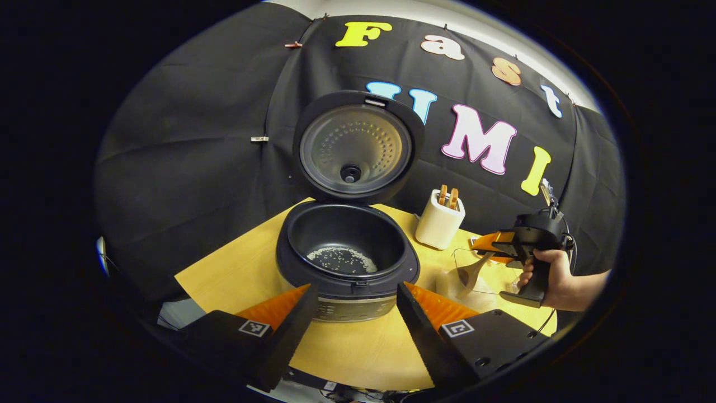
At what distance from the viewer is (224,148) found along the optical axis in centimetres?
60.3

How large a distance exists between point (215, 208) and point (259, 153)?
409 mm

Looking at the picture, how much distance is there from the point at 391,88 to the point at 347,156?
0.64 m

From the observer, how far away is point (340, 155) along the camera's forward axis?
31.9cm

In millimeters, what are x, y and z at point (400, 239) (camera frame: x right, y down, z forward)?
(75, 71, 313)

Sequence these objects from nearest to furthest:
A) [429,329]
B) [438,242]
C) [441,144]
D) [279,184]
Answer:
[429,329]
[438,242]
[441,144]
[279,184]

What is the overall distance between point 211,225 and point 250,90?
0.78 metres

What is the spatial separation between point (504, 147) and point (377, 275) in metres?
0.87

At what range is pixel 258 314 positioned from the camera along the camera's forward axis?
0.260 feet

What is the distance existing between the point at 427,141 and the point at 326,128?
610mm

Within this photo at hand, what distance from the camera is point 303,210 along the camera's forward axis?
1.053 feet

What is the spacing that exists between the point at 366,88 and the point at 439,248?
0.85 metres

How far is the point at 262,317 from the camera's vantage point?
77 mm

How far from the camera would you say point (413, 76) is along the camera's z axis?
60.4 centimetres

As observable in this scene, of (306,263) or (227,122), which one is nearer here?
(306,263)

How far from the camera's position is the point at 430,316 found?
0.267 feet

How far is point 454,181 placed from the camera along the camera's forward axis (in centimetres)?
74.6

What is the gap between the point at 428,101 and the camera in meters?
0.64

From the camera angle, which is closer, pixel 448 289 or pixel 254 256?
pixel 448 289

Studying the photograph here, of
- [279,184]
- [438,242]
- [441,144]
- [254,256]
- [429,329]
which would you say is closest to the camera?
[429,329]

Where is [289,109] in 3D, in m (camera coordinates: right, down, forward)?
(-0.371, -0.579, 0.777)

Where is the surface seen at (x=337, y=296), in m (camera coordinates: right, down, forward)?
(-0.025, 0.122, 0.186)

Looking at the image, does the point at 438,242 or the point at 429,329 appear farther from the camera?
the point at 438,242
